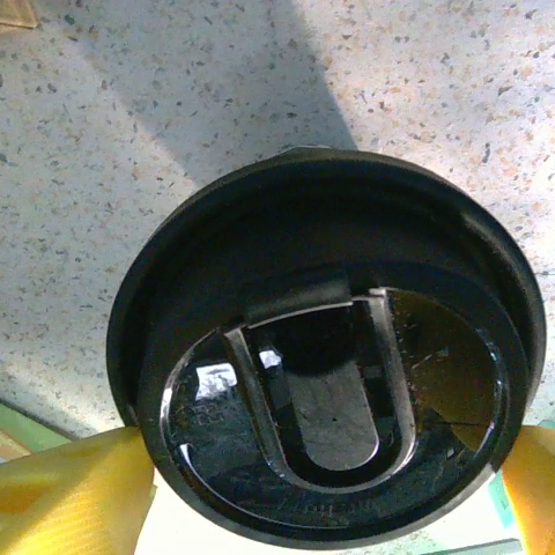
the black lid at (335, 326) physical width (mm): 75
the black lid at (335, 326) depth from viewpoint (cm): 6.9
